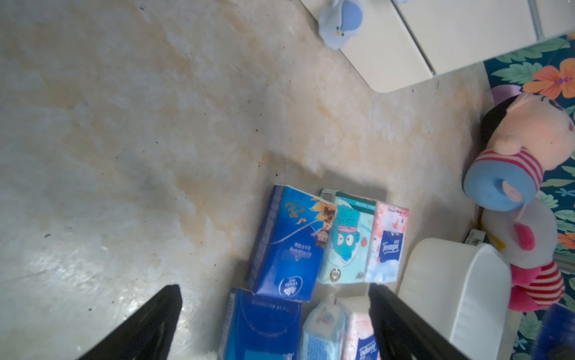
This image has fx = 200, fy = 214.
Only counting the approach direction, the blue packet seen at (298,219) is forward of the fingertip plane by 5.6cm.
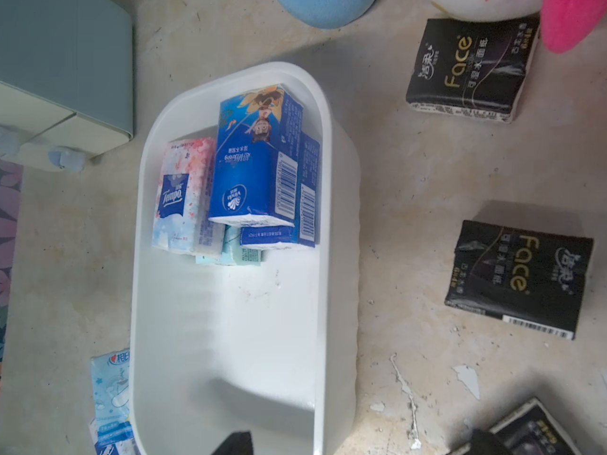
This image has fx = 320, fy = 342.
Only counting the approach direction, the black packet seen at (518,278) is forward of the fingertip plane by 7.7cm.
